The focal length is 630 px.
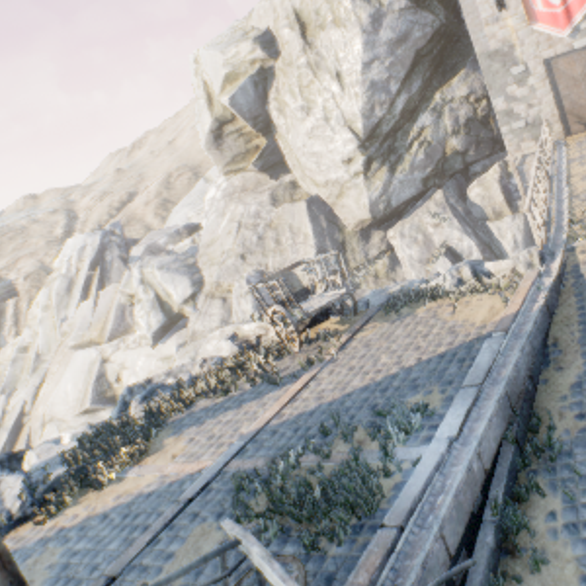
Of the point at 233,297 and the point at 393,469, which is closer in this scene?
the point at 393,469

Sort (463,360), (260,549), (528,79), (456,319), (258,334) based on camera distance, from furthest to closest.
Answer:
(528,79)
(258,334)
(456,319)
(463,360)
(260,549)

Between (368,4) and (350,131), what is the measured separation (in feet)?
21.6

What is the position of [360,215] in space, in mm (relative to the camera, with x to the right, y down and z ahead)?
(3822, -4308, 34142)

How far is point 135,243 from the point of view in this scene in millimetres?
44994

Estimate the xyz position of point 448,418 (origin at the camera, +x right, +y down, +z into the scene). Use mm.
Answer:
(2244, 1779, 8861)

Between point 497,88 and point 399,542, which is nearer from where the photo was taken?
point 399,542

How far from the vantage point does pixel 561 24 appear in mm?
26775

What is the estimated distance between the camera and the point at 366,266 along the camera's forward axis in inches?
1361

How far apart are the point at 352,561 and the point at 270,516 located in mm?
1725

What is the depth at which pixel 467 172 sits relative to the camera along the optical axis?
3336 centimetres

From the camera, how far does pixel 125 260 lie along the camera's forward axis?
44.0 meters

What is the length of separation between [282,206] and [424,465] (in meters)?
30.9

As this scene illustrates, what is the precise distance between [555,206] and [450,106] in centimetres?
1637

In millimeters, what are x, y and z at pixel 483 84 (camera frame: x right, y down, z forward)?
(10065, -11056, 31031)

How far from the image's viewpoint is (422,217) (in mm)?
32852

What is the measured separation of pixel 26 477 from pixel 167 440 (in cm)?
240

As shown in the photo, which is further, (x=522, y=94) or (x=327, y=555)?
(x=522, y=94)

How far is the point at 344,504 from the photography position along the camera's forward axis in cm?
815

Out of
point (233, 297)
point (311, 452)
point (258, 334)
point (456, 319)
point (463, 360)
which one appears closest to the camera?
point (311, 452)

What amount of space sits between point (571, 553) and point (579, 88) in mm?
26445

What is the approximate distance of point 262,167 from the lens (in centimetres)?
3949

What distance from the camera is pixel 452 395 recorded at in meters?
9.70
